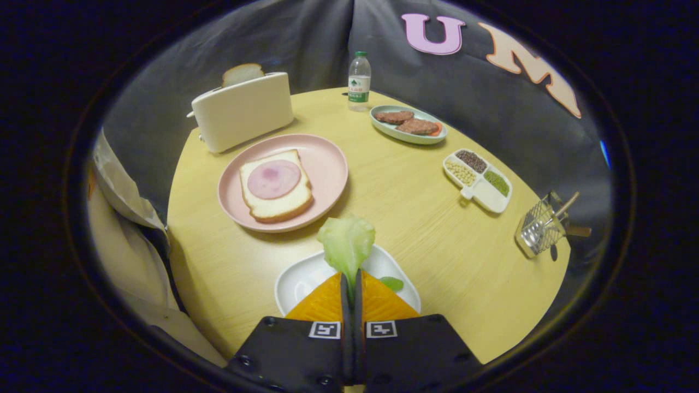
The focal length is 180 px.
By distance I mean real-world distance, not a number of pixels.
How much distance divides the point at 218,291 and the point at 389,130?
17.76 inches

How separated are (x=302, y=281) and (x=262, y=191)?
153 mm

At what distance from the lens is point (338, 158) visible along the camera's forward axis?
281 millimetres

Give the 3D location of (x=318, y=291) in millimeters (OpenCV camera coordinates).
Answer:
(-24, 70, 108)

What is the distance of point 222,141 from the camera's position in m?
0.286

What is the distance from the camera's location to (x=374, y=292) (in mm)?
105

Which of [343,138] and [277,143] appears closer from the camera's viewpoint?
[277,143]

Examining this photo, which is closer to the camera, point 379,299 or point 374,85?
point 379,299

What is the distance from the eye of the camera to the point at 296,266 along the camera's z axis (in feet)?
0.628

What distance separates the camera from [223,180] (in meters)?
0.235

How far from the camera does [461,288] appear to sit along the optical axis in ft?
0.606

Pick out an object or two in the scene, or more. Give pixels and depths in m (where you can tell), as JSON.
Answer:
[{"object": "round yellow table", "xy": [410, 218], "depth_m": 0.254}, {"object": "pink plate", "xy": [327, 163], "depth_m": 0.290}, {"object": "white toaster", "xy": [243, 110], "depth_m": 0.262}, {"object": "small dark green leaf", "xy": [391, 283]}, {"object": "white tray", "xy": [297, 283], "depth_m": 0.180}, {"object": "water bottle", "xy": [359, 80]}]

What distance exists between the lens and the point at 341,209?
10.07 inches

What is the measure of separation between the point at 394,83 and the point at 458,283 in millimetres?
808

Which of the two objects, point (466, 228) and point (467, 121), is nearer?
point (466, 228)

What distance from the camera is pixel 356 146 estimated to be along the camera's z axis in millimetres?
352

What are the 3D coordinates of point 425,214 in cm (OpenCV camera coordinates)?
(11.0, 1.9, 25.9)

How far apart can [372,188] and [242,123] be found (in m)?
0.313
